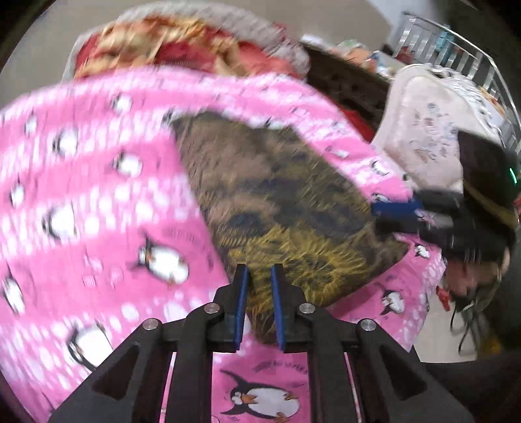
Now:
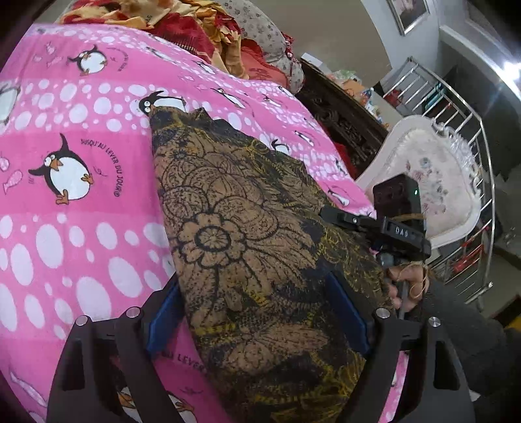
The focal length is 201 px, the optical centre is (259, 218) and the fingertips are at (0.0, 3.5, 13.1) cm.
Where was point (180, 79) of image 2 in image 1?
[185, 96]
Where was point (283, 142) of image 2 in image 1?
[276, 119]
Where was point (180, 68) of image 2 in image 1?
[184, 88]
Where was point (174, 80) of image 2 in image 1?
[181, 98]
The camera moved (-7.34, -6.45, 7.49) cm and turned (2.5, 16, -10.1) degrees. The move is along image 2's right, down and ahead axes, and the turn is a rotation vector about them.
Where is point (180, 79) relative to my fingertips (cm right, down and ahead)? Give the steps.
Same point in image 1: (185, 96)
Lens distortion: too large to triangulate
Estimated depth: about 17.6 cm
Right of the camera: about -9.1 cm
Down from the camera: about -15.9 cm
From the fingertips = (right, down, depth) - fingertips = (-9.1, -15.9, 17.6) - (0.0, 3.5, 13.1) = (-9.1, -19.4, 4.5) cm
Between the fingers? no
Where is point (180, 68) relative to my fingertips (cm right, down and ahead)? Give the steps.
Same point in image 1: (184, 88)
Lens distortion: too large to triangulate
Estimated depth: about 18.9 cm
Right of the camera: about -10.3 cm
Down from the camera: about -19.3 cm
From the fingertips = (right, down, depth) - fingertips = (-10.3, -19.3, 18.9) - (0.0, 3.5, 13.1) = (-10.3, -22.8, 5.8) cm
Between the fingers? no
